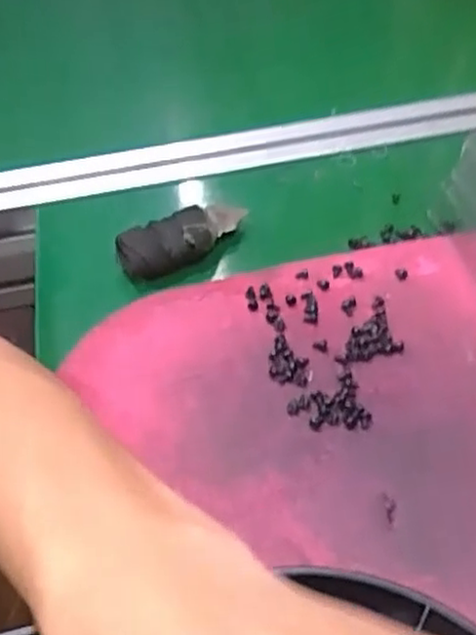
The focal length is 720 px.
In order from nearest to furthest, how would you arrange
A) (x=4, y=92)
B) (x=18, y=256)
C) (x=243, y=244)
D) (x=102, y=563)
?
(x=102, y=563)
(x=243, y=244)
(x=18, y=256)
(x=4, y=92)

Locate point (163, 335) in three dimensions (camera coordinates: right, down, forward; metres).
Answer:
(-0.034, 0.008, 0.330)

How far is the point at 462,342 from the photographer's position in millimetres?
323

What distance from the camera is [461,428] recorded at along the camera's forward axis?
29.5 centimetres

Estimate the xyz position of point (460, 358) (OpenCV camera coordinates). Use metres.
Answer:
(0.096, 0.018, 0.318)

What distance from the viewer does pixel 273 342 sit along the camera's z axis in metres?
0.330

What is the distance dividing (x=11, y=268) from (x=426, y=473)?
0.301m

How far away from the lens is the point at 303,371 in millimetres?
317

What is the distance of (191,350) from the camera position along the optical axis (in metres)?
0.322

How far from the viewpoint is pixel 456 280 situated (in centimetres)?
35.1

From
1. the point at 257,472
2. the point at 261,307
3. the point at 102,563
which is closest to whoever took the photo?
the point at 102,563

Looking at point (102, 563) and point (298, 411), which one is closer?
point (102, 563)

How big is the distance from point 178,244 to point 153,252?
0.013m

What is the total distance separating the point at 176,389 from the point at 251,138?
0.735 ft

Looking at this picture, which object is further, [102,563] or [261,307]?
[261,307]

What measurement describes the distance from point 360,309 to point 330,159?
0.446 ft

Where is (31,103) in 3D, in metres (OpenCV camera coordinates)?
(-0.352, -0.364, 1.212)

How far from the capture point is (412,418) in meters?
0.298

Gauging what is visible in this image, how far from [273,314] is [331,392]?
54mm

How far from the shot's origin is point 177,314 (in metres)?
0.342

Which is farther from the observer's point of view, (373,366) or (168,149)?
(168,149)

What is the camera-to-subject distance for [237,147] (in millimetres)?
470

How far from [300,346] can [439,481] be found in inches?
3.31
